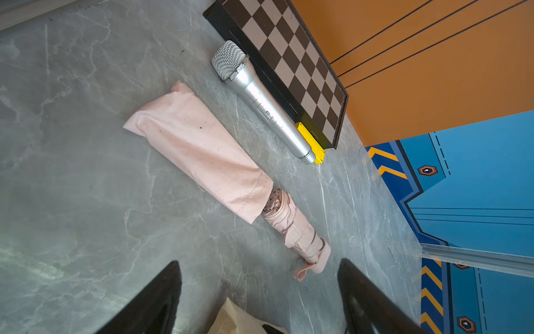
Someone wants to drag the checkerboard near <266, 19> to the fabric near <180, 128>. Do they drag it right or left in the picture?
left
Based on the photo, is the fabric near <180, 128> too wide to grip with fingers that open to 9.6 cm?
no
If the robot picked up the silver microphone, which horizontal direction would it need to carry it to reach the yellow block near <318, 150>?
right
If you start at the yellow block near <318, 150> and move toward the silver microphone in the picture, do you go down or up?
up
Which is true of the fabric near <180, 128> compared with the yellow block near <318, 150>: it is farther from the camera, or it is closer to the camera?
closer
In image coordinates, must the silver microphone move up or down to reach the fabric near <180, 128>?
down
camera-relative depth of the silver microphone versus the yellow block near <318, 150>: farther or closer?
closer
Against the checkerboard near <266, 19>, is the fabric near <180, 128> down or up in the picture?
down
